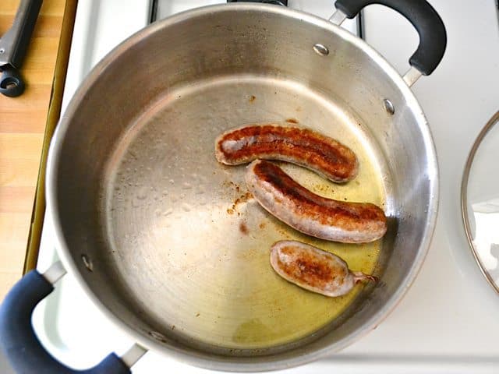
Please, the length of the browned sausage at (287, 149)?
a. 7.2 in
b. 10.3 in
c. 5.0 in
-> c
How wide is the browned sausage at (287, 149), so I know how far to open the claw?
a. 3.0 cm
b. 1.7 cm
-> a
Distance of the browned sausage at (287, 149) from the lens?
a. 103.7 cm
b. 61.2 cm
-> b
